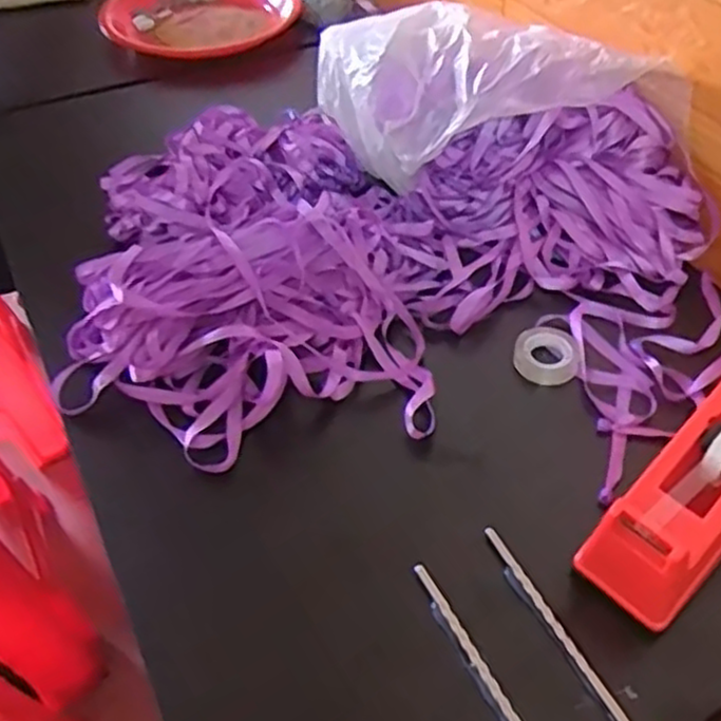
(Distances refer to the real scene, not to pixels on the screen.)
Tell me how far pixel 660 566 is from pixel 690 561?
0.079ft

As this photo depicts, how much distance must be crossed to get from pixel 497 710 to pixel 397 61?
522 mm

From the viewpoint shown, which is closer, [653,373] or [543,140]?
[653,373]

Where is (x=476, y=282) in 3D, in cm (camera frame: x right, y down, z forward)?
(9.4, -6.3, 61.4)

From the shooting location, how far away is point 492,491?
1.615 feet

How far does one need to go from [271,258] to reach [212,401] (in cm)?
12.6

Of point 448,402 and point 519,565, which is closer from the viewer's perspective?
point 519,565

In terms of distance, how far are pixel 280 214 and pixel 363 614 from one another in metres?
0.331

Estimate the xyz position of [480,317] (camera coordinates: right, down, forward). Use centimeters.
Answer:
(9.5, -3.4, 59.9)

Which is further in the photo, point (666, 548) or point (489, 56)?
point (489, 56)

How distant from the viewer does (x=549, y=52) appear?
2.017 feet

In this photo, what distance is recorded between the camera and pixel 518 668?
1.334ft

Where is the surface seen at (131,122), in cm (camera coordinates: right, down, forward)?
(-27.1, -28.4, 95.3)

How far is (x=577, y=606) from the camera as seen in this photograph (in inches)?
17.10

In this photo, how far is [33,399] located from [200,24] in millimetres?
827

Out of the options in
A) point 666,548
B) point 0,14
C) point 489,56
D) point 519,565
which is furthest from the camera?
point 0,14

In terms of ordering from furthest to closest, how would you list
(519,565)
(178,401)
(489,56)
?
1. (489,56)
2. (178,401)
3. (519,565)

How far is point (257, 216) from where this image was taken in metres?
0.640

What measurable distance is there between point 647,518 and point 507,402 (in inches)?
6.85

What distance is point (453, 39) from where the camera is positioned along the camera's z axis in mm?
656

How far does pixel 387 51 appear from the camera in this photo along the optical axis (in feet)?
2.186

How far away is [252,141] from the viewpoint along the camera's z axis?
70.8 cm

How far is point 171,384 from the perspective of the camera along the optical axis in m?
0.564
